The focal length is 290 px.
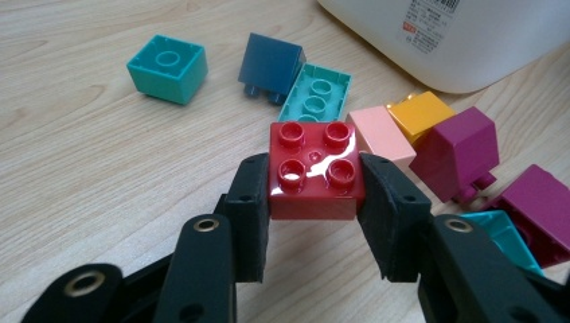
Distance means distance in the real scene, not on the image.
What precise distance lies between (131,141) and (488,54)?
201 mm

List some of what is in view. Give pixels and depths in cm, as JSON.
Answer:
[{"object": "red four-stud brick", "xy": [313, 172], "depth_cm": 9.6}, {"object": "dark blue brick", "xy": [270, 63], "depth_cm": 16.8}, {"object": "teal cube", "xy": [167, 66], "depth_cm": 16.2}, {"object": "teal brick", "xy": [316, 94], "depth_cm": 17.4}]

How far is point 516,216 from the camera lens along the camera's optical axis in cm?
12.1

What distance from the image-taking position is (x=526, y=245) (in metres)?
0.12

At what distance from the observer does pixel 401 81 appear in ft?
0.67

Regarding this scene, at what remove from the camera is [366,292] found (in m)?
0.12

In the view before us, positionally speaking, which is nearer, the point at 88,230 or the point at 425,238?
the point at 425,238

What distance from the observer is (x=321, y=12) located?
0.25m

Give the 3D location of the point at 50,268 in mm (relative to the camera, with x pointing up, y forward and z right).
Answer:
(-44, 119, -96)

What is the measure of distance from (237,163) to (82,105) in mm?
99

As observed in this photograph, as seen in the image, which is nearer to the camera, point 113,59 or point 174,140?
point 174,140

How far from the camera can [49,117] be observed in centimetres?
16.1

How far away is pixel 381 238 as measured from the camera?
0.265 feet

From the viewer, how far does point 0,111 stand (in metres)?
0.16

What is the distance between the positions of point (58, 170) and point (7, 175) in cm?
2.2

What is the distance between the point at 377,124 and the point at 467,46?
77mm

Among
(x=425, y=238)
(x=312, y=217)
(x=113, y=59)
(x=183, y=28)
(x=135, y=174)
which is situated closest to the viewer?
(x=425, y=238)

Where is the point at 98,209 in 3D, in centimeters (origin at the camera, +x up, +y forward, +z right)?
(-2.2, 13.4, -8.6)
